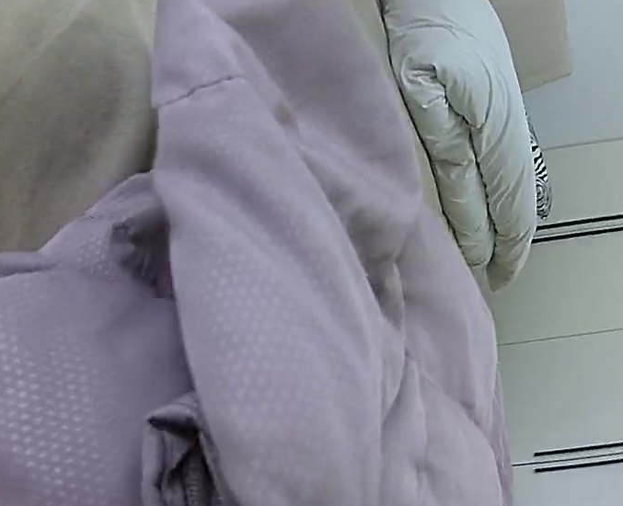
Comparing pixel column 14, row 311 with pixel column 415, row 116, the object at greater depth is pixel column 415, row 116.
For pixel column 314, row 332 versus pixel column 614, row 107, closer to the camera is pixel column 314, row 332.
From the look of it, pixel column 128, row 488 is 7 centimetres from the camera.
Seen from the camera, pixel column 533, row 249 lies at a depth of 235 centimetres.
The camera sees pixel column 23, row 381 at a depth of 7 centimetres.
